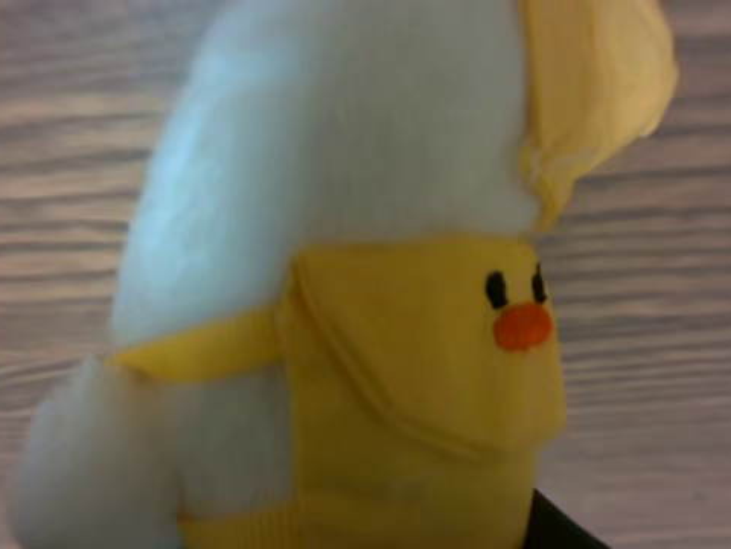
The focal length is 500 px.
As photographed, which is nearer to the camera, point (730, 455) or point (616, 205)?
point (616, 205)

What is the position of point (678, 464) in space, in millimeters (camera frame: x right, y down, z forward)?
(98, 60, 165)

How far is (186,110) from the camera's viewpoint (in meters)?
0.099

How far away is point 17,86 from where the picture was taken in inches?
3.84

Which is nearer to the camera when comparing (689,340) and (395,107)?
(395,107)

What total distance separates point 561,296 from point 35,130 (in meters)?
0.131

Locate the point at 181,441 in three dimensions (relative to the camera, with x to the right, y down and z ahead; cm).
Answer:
(-3.0, 2.7, 7.7)

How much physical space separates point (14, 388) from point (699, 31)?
0.193 m

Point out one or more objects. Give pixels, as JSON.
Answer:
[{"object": "penguin", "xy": [354, 227]}]

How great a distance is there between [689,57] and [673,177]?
0.082ft

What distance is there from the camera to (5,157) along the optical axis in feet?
0.345

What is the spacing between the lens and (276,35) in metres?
0.093

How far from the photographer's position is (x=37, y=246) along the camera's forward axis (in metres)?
0.117

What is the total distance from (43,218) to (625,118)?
0.130 m

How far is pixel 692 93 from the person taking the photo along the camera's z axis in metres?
0.106

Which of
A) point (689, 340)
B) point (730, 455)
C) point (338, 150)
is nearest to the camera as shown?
point (338, 150)

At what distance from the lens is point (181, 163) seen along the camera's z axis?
0.099 meters

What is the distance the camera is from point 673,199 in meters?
0.118
